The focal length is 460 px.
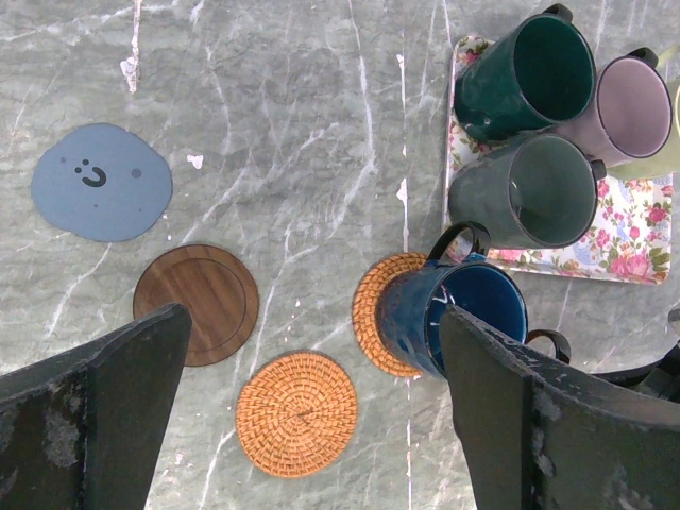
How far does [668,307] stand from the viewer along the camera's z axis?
533mm

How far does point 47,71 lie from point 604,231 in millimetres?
530

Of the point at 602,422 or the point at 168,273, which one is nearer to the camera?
the point at 602,422

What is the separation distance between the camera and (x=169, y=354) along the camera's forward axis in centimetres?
13.1

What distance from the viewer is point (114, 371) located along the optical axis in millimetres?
97

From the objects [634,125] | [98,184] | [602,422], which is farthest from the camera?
[634,125]

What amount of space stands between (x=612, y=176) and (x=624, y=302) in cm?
13.8

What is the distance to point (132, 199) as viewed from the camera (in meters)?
0.33

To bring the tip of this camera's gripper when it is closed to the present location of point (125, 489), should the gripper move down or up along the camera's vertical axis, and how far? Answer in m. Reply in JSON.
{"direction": "down", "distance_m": 0.036}

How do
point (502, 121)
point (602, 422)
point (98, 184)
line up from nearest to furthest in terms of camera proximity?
point (602, 422)
point (98, 184)
point (502, 121)

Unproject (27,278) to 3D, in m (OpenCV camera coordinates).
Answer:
(-0.212, 0.016, 0.303)

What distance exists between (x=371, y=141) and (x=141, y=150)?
0.615 feet

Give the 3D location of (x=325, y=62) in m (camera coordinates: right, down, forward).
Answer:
(-0.012, -0.164, 0.390)

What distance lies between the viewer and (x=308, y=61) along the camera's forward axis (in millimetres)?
384

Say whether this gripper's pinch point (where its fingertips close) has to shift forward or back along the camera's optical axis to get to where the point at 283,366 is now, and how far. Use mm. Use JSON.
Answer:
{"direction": "forward", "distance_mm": 212}

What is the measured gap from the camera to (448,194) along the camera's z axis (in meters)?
0.42

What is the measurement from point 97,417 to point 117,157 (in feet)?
0.92

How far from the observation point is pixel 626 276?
1.651ft

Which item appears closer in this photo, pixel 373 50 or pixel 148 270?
pixel 148 270

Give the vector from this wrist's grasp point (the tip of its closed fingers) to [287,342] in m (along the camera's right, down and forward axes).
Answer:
(-0.033, 0.052, 0.217)

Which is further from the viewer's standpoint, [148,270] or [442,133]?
[442,133]

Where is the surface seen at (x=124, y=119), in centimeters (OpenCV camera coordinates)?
(-15.7, -9.9, 33.0)

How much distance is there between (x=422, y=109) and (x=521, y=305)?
19.8 centimetres

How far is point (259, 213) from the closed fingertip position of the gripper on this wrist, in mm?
227

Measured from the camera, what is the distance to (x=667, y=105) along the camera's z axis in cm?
40.7

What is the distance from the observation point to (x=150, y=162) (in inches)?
13.14

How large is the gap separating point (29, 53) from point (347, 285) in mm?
286
